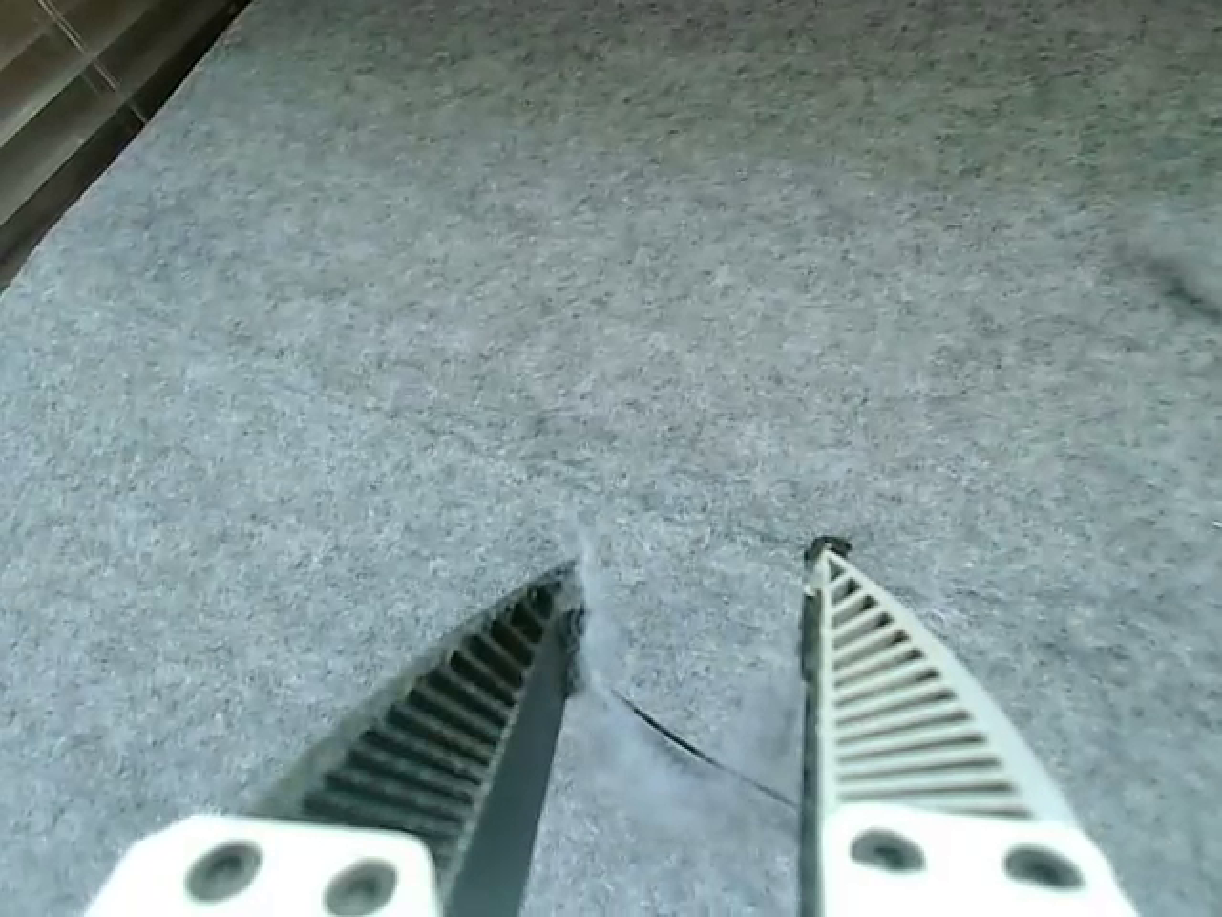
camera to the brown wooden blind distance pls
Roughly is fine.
It's roughly 410 mm from the lens.
